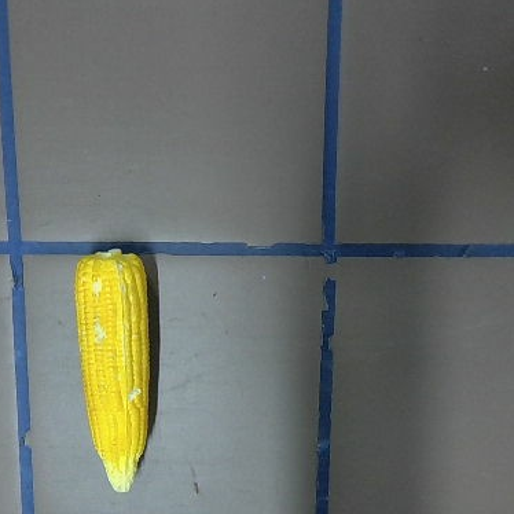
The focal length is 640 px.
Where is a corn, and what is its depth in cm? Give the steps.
Pixel: (113, 371)
Edges: (109, 252), (119, 492)
Apparent size = √((119 - 109)² + (492 - 252)²) = 240 px
Physical size ≈ 16.1 cm
Depth = focal length · physical size / apparent size = 640 · 16.1 / 240 = 42.9 cm
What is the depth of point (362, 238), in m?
0.416
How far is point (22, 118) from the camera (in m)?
0.402
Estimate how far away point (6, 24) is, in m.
0.389
